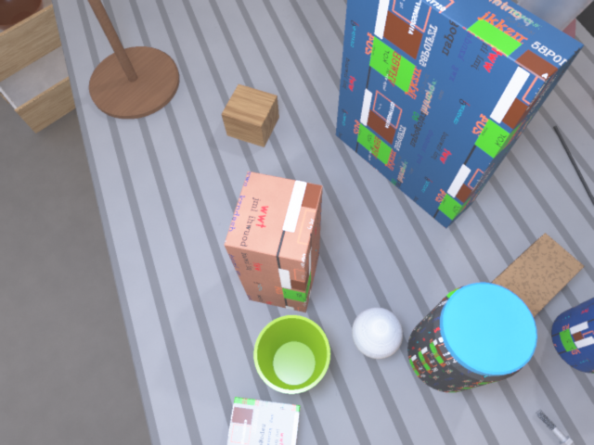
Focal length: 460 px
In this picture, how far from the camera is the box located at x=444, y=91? 17.1 inches
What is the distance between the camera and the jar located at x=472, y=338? 15.4 inches
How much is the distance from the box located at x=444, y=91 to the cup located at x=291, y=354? 13.0 inches
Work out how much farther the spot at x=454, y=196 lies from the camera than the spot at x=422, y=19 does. 5.4 inches
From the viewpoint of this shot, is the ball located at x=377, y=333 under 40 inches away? yes
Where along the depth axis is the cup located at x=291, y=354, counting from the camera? 21.0 inches
